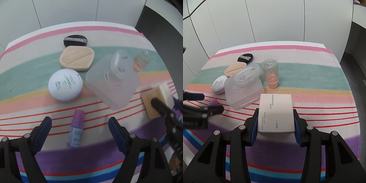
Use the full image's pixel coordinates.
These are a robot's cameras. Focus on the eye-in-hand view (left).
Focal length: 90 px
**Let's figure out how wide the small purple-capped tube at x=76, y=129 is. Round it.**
2 centimetres

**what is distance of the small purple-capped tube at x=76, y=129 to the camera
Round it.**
11 centimetres

